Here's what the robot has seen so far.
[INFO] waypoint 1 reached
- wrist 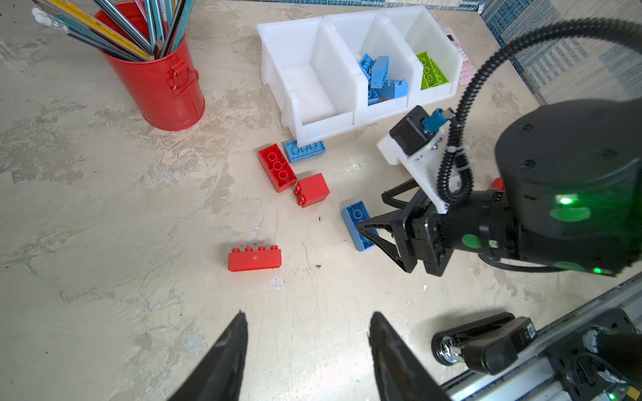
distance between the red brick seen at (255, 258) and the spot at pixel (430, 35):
52.6 centimetres.
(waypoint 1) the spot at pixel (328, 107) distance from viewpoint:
41.7 centimetres.
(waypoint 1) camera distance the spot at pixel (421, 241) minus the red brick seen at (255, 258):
-5.6 centimetres.
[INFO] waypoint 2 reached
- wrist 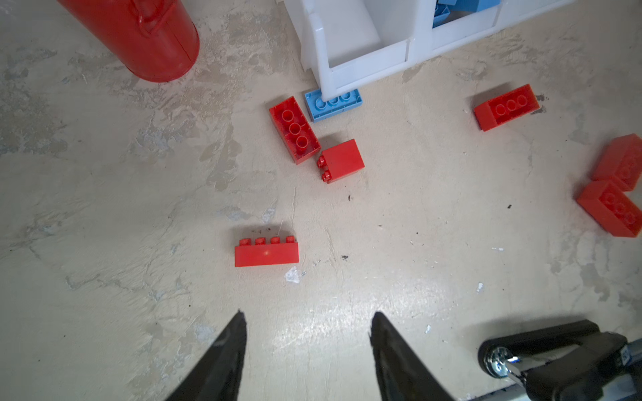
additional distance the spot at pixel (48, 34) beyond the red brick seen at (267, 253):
3.7 centimetres.
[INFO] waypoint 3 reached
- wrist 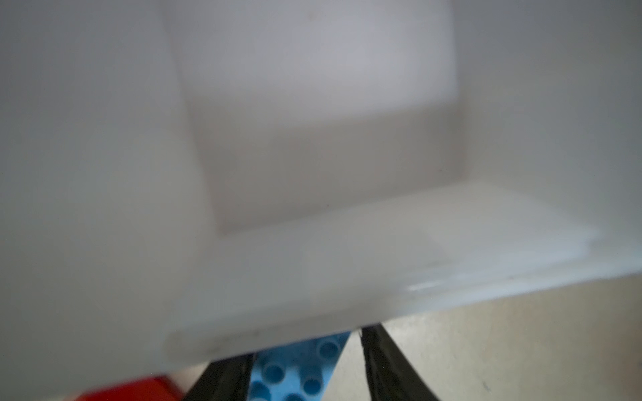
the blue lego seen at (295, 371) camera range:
8.1 centimetres.
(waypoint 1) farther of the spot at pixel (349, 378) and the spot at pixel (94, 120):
The spot at pixel (94, 120).
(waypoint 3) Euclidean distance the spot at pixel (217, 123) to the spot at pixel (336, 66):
4.6 centimetres.
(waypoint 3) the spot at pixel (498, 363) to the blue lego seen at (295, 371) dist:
9.6 centimetres.
